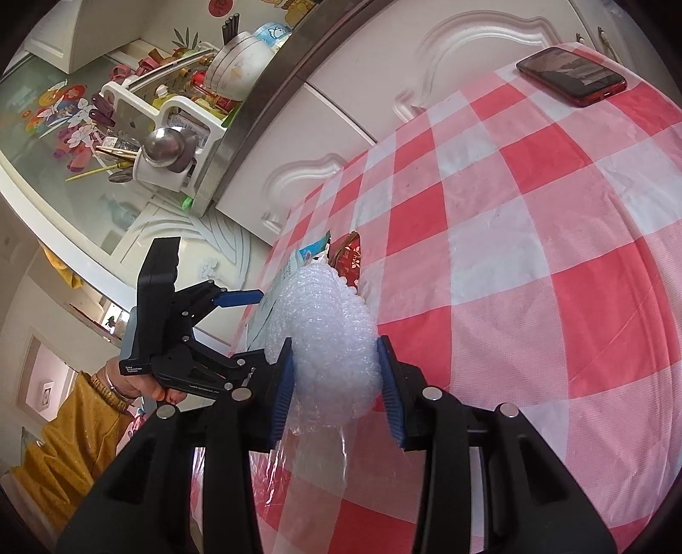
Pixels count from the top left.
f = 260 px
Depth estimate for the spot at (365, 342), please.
0.115 meters
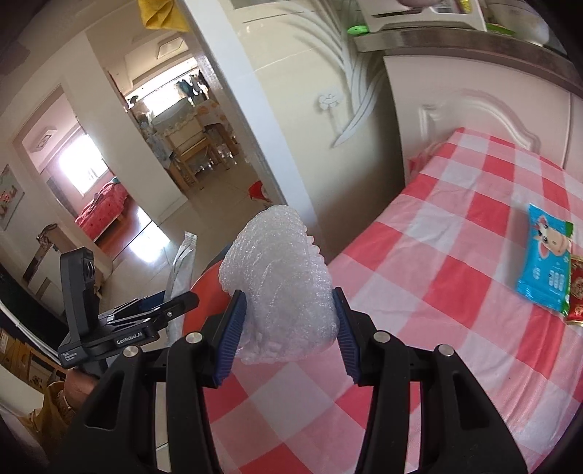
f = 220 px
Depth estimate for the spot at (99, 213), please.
2.610 meters
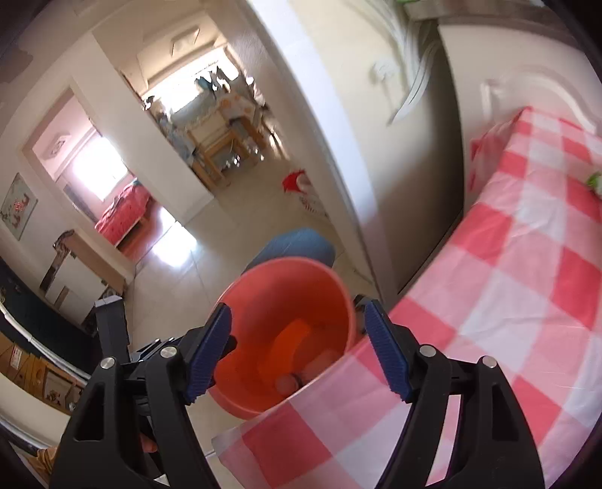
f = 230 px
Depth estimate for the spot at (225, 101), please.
1.927 meters
